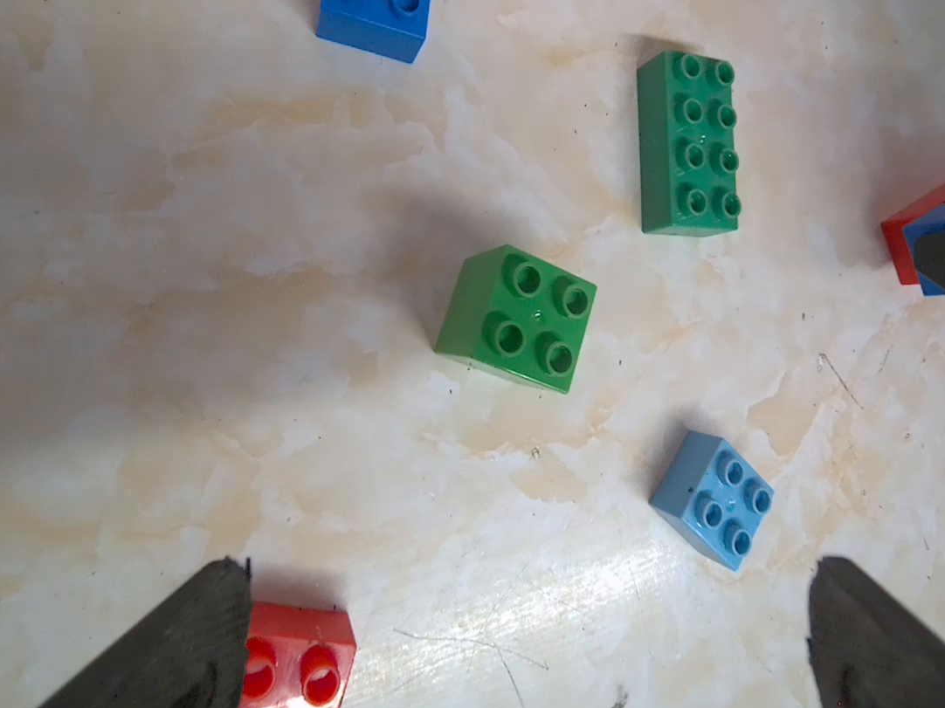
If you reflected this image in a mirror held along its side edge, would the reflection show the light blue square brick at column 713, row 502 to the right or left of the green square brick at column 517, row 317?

left

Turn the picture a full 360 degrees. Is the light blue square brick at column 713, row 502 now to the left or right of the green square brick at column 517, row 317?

right

